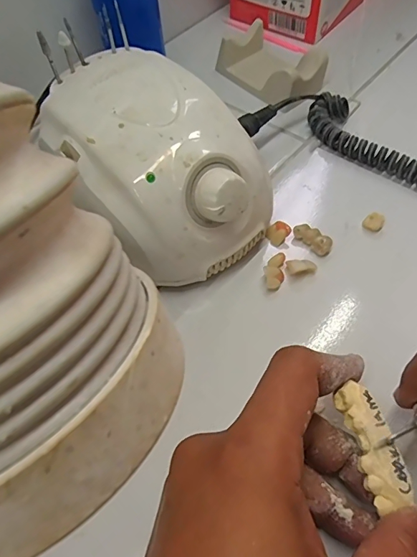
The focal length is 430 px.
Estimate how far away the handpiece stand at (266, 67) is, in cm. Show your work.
Endpoints: (221, 40), (321, 89)
Real size ≈ 9.6 cm
Size in the image = √((321 - 221)² + (89 - 40)²) = 111 px
Distance from the camera = focal length · real size / size in the image = 430 · 9.6 / 111 = 37.2 cm
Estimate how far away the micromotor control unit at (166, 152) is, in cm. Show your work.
Endpoints: (78, 65), (241, 259)
Real size ≈ 15.6 cm
Size in the image = √((241 - 78)² + (259 - 65)²) = 253 px
Distance from the camera = focal length · real size / size in the image = 430 · 15.6 / 253 = 26.5 cm
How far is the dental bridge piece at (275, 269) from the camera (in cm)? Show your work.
Endpoints: (276, 254), (273, 291)
Real size ≈ 2.3 cm
Size in the image = √((276 - 273)² + (291 - 254)²) = 37 px
Distance from the camera = focal length · real size / size in the image = 430 · 2.3 / 37 = 26.7 cm
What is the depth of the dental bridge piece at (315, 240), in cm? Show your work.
Endpoints: (295, 225), (330, 251)
Real size ≈ 2.8 cm
Size in the image = √((330 - 295)² + (251 - 225)²) = 44 px
Distance from the camera = focal length · real size / size in the image = 430 · 2.8 / 44 = 27.4 cm
